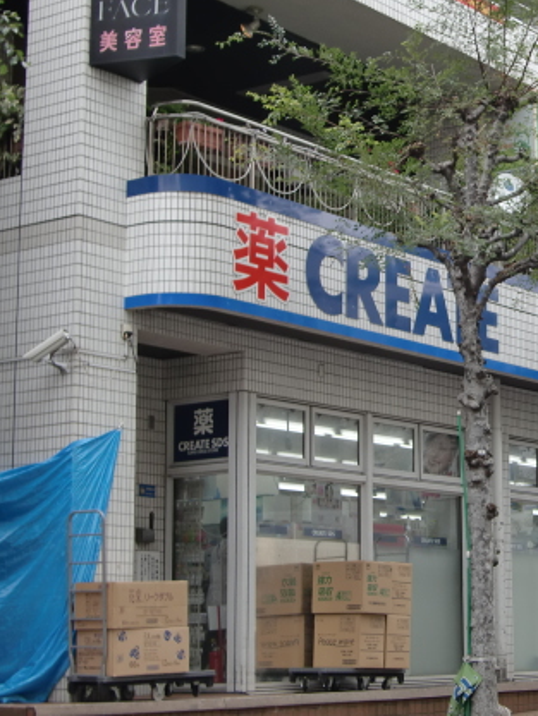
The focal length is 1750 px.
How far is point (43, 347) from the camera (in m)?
13.881
